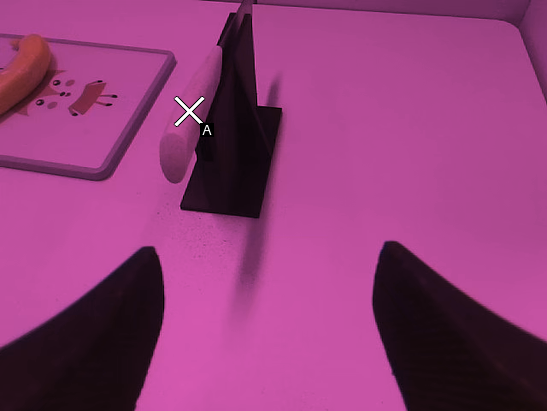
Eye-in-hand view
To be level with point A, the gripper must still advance 0.172 metres.
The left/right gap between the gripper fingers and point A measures 0.050 metres to the left.
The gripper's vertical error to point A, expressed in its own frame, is 0.007 metres up.
